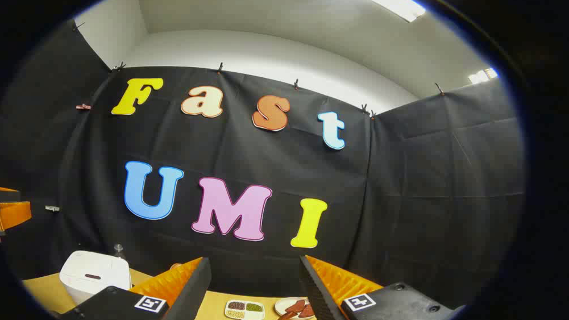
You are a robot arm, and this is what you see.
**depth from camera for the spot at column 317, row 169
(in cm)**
Roughly 102 cm

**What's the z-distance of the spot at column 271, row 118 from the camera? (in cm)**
Roughly 104 cm

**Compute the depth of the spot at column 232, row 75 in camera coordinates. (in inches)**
Roughly 42 in

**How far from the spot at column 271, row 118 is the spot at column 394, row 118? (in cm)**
Roughly 86 cm

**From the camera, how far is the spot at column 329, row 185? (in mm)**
Roughly 1014 mm

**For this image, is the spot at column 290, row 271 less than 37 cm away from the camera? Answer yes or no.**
No

